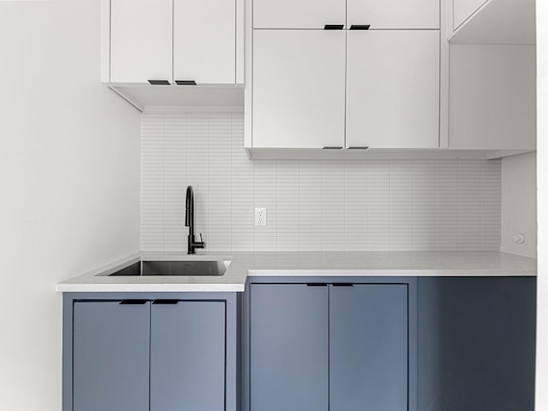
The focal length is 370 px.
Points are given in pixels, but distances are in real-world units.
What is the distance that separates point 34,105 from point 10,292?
1.94 feet

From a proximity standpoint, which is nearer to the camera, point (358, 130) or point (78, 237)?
point (78, 237)

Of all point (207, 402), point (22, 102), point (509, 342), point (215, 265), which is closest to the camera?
point (22, 102)

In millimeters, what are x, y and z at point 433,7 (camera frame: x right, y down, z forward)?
(782, -971, 1838)

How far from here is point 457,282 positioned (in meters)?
1.65

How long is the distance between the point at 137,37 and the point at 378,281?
1.58 meters

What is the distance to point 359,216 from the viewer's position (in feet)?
7.29

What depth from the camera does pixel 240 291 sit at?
54.4 inches

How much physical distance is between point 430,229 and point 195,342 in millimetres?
1517

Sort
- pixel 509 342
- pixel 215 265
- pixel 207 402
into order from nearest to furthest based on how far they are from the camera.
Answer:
pixel 207 402 → pixel 509 342 → pixel 215 265

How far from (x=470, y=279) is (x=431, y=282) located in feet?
0.57

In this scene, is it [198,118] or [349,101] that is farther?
[198,118]

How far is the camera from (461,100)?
73.1 inches

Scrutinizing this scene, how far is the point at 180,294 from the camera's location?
1.41 meters

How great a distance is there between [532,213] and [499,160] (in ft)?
1.30

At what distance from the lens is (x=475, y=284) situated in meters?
1.65

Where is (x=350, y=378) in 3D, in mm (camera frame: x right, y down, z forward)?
(332, 756, 1635)

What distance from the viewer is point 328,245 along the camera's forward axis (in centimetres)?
222

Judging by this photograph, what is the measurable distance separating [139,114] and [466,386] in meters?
2.18

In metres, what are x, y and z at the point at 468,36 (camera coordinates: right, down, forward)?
(0.92, -0.80, 1.78)

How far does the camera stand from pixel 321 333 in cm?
164

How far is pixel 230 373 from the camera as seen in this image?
1397 millimetres
